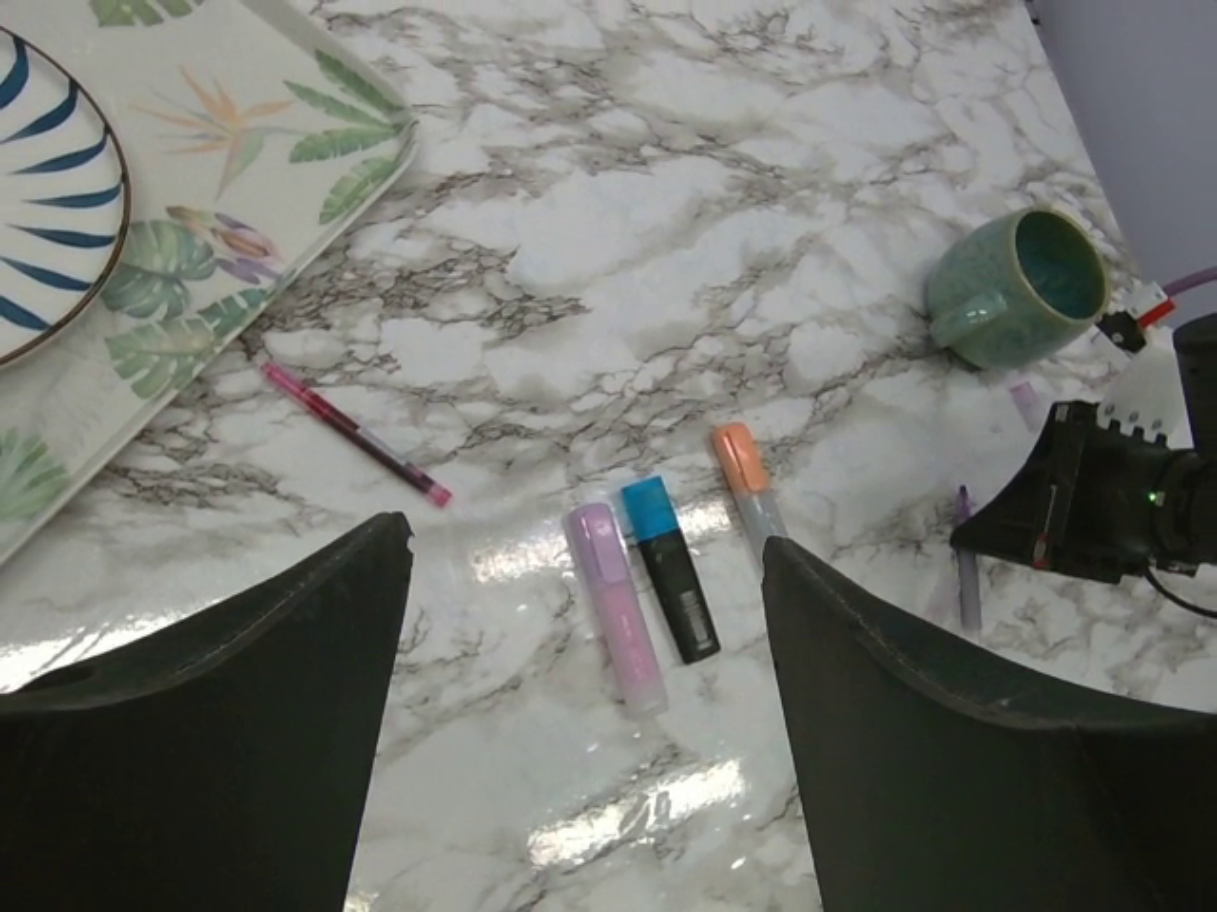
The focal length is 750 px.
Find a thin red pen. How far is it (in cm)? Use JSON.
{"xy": [328, 413], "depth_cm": 38.0}
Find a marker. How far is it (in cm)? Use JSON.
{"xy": [653, 517], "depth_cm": 41.8}
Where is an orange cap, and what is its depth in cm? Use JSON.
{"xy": [746, 474], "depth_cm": 44.7}
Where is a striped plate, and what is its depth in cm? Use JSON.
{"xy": [65, 185], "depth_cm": 35.3}
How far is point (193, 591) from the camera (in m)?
0.34
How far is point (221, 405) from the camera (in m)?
0.37
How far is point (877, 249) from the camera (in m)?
0.56
